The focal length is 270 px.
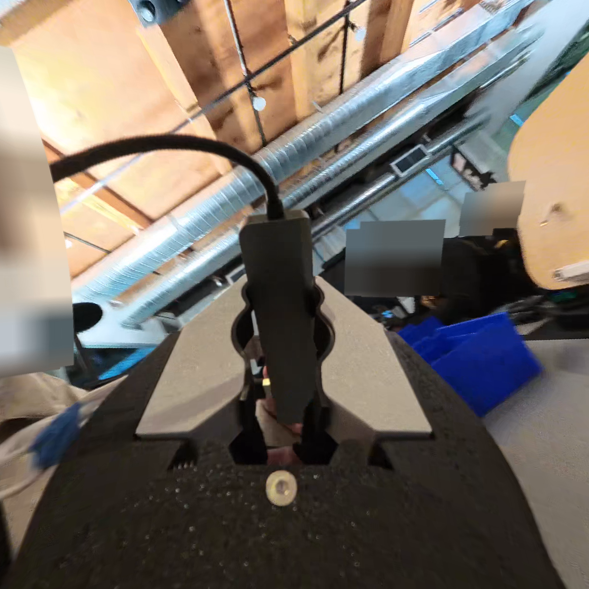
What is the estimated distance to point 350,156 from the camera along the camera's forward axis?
12.406ft

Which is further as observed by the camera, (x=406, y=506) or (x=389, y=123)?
(x=389, y=123)

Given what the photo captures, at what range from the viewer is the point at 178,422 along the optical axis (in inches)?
2.48

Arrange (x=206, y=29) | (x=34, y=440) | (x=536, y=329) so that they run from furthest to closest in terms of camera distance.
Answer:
1. (x=206, y=29)
2. (x=536, y=329)
3. (x=34, y=440)

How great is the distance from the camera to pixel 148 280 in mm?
4176

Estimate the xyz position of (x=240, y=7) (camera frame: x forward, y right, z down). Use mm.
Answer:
(2202, -438, -2282)

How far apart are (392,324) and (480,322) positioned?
81.8 centimetres

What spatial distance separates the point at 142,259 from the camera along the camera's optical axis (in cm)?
298.1

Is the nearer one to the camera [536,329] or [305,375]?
[305,375]

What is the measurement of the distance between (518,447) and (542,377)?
15.9 cm

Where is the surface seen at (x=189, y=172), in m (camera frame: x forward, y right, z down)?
(3.207, -1.260, -1.444)

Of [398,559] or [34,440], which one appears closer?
[398,559]

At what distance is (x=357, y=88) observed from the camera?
10.180 ft

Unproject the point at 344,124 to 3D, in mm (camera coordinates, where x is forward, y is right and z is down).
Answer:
(3172, 566, -1954)

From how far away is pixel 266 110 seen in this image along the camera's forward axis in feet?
10.37

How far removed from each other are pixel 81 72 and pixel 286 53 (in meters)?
1.54

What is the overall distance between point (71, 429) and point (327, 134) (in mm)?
3584

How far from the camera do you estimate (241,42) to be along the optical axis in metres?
2.42

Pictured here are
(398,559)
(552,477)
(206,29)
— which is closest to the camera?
(398,559)

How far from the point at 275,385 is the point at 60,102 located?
115.32 inches

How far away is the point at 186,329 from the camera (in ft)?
0.30

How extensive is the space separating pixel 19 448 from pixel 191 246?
420.9 cm

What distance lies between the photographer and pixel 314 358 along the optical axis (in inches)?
5.23
